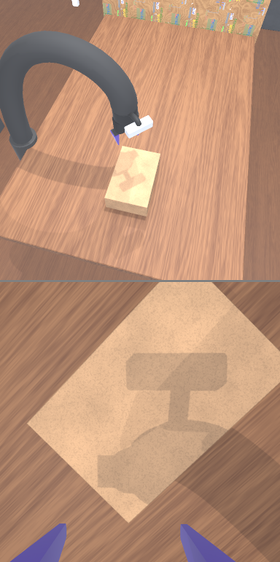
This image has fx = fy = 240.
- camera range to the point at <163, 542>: 10.9 in.
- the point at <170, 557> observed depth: 11.0 in.
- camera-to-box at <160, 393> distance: 7.8 in.
